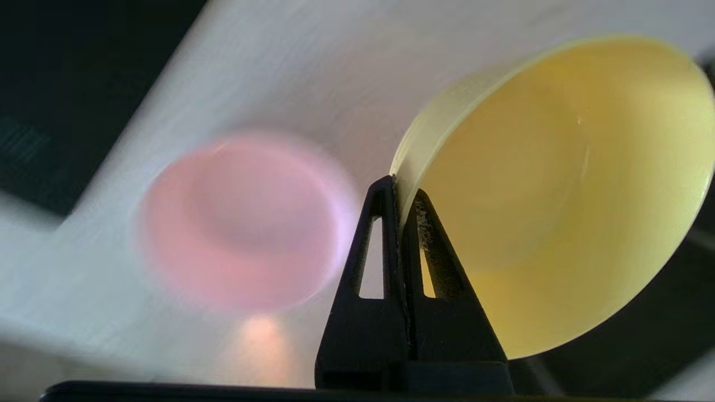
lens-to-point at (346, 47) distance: 0.232 m.
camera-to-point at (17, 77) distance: 0.188 m.
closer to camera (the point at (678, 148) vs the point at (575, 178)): The point at (678, 148).
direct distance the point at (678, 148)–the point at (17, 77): 0.309 m.
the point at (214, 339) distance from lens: 0.311 m.
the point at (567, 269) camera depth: 0.178 m.
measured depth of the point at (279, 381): 0.350 m.
